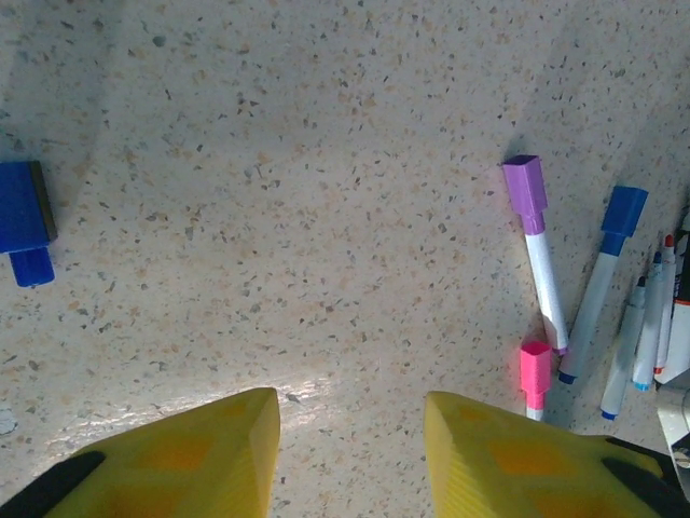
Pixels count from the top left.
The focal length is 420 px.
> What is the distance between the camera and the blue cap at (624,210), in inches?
about 8.2 in
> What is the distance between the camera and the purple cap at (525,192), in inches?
about 7.0 in
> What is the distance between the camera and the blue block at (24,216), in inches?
about 4.2 in
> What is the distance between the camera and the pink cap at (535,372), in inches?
about 8.3 in
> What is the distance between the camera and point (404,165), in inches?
about 6.4 in
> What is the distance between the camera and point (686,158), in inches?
about 9.3 in
